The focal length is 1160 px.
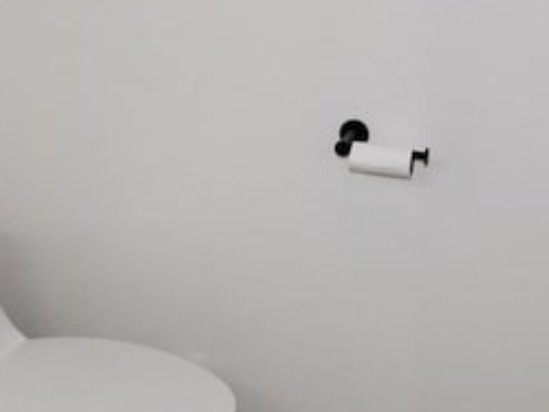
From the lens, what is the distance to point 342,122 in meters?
2.09

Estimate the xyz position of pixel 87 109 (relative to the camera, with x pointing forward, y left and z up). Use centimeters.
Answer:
(223, 36, 19)

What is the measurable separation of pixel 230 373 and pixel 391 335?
1.14 ft

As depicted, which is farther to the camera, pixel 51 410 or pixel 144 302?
pixel 144 302

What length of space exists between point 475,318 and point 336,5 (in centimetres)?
63

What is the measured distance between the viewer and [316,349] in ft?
7.43

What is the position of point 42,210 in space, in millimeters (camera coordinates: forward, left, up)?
(2333, 467, -9)

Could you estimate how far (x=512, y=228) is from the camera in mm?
2073

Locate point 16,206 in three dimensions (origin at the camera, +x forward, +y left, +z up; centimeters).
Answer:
(235, 52, 0)

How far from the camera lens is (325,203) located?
2157 mm

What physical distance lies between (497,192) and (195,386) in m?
0.63

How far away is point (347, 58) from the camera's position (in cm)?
205

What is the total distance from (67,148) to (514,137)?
0.86 meters

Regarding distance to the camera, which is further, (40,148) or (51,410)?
(40,148)

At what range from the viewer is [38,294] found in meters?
2.40

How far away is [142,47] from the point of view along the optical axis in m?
2.15

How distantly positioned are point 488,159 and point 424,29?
26cm

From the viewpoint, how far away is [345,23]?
2026 millimetres

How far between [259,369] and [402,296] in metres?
0.34

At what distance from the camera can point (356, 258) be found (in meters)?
2.18
